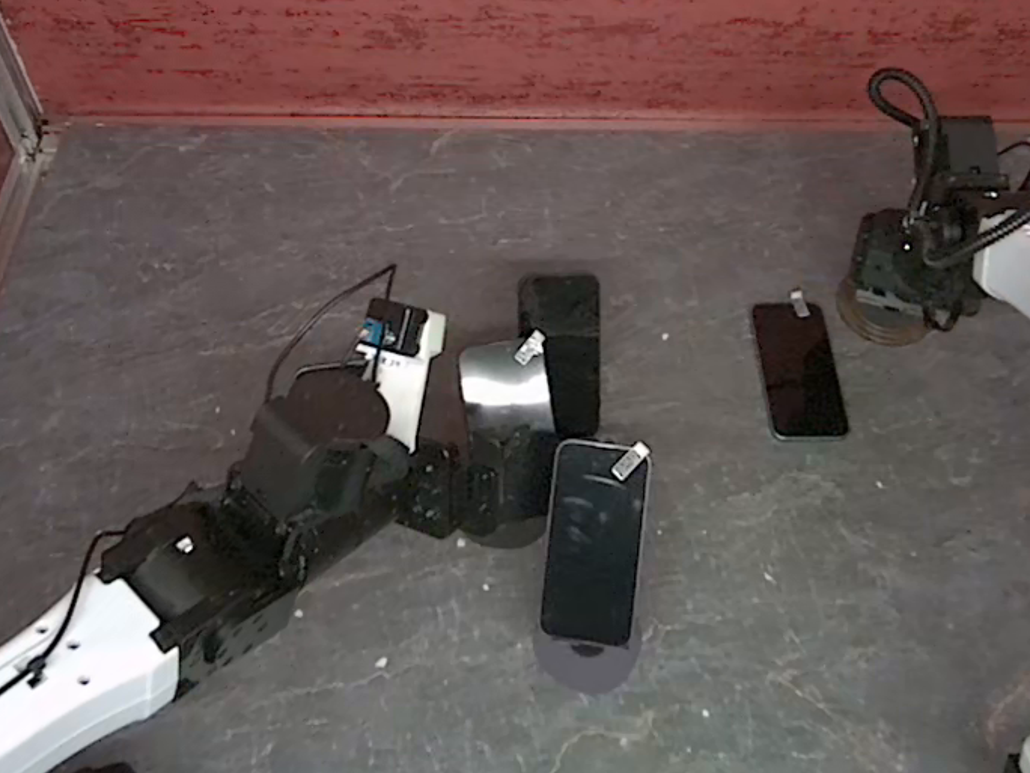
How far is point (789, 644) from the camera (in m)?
0.875
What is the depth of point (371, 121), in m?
1.264
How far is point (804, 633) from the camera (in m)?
0.881
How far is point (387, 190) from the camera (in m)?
1.178
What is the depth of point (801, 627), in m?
0.885
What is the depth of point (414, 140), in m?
1.226
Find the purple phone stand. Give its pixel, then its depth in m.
(589, 665), 0.860 m
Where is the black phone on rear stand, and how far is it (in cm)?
(569, 309), 93.8 cm
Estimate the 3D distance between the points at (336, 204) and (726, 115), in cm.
46.0
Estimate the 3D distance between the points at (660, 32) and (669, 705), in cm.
66.0
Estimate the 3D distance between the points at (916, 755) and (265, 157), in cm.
84.1
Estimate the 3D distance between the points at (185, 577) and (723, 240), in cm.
72.3
